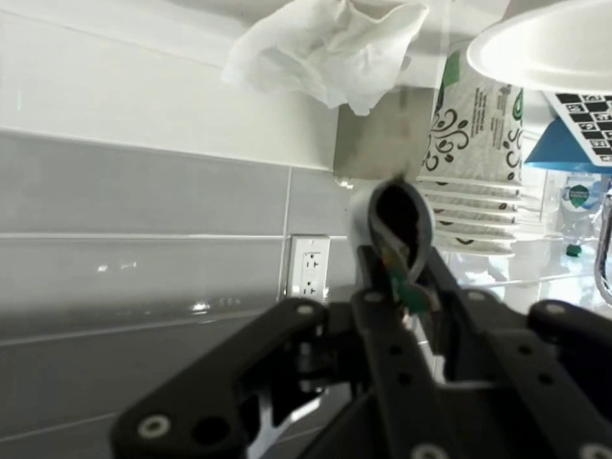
The surface at 532,275 is how far from the crumpled white wrap at 326,51?
[A] 1.445 m
[B] 0.966 m
[C] 3.233 m
[D] 2.161 m
B
What is the direct line distance between the surface at 16,263 and the surface at 271,270?
[A] 0.308 m
[B] 0.184 m
[C] 0.110 m
A
is the surface at 16,263 behind the crumpled white wrap at 326,51 depth-wise
[A] Yes
[B] No
A
Find the distance between the surface at 93,210 and the camera.
[A] 0.244 m
[B] 1.056 m
[C] 0.508 m
C
Depth-wise, how much farther is the surface at 349,187 than the surface at 405,141?
[A] 0.018 m
[B] 0.064 m
[C] 0.123 m
[D] 0.034 m
C
What is the depth value of the surface at 532,275?
[A] 2.076 m
[B] 1.134 m
B
In terms of distance to the camera, which is greater: the surface at 130,183 or the surface at 271,270?
[A] the surface at 271,270
[B] the surface at 130,183
A
